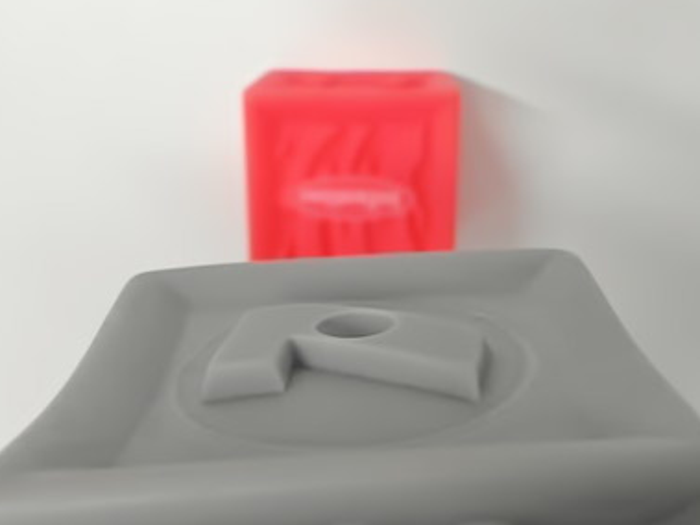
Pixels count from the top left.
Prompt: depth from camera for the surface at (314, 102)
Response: 23.5 cm

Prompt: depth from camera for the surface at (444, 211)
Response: 24.1 cm

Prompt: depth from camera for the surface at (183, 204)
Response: 29.5 cm

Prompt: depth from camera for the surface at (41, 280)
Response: 30.4 cm

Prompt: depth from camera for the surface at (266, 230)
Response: 24.5 cm

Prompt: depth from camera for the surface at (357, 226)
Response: 24.3 cm

